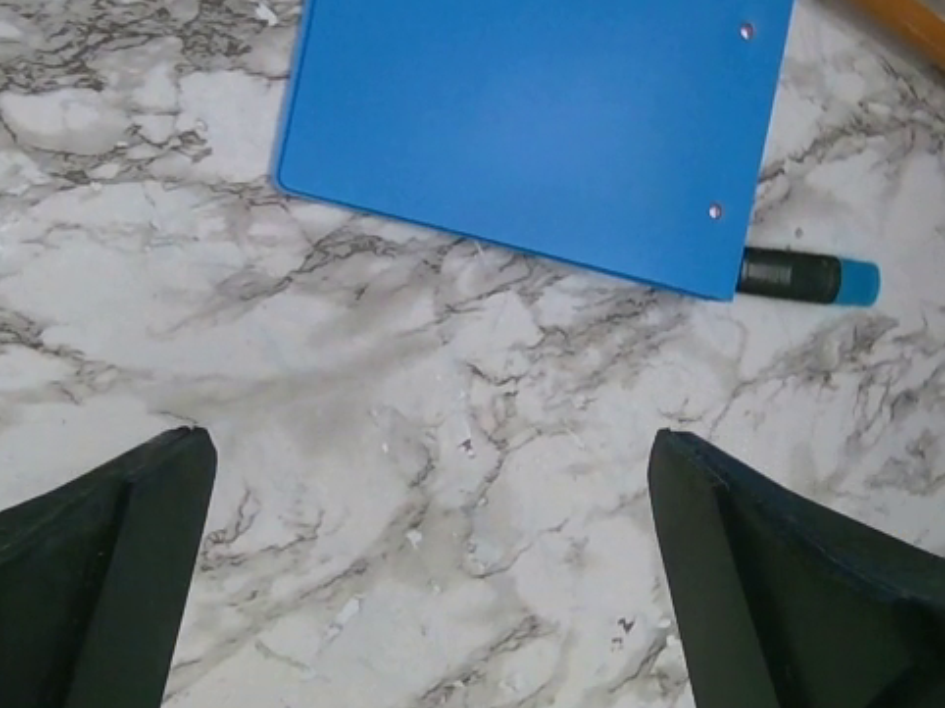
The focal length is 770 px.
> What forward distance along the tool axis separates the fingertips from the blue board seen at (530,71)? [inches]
8.8 inches
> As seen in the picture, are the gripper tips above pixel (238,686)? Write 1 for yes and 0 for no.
1
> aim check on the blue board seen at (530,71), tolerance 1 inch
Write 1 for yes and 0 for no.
0
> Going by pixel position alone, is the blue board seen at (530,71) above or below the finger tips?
above
